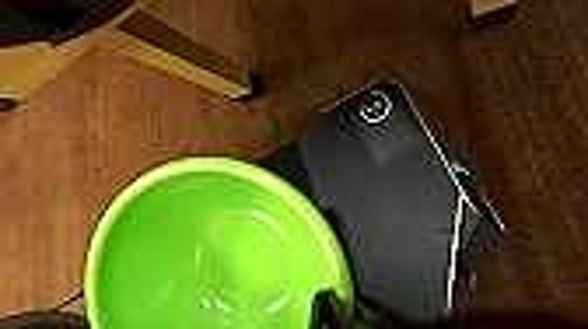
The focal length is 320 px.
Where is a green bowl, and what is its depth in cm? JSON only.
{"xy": [215, 253], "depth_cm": 17.2}
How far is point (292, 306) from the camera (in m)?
0.16
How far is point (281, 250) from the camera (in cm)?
16.6
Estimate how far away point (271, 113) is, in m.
1.02
